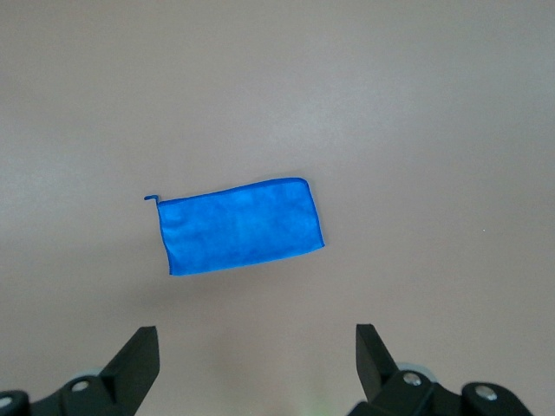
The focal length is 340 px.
Estimate the camera's range to the towel at (243, 227). [inches] Leave out the unit.
25.0
The towel at (243, 227) and pixel (29, 366): distance, in inches? Leave out the unit.
20.3
What is the Euclidean distance between pixel (34, 101) and pixel (506, 35), in inches? Leave out the unit.
34.0
What depth does the camera see pixel (467, 334) at, in inches? Leave out the unit.
26.3
Need depth of pixel (485, 171) from the camera. [inches] Leave out the unit.
24.7
Determine whether pixel (506, 35) is positioned at a distance of less than 10 inches from the camera.
No
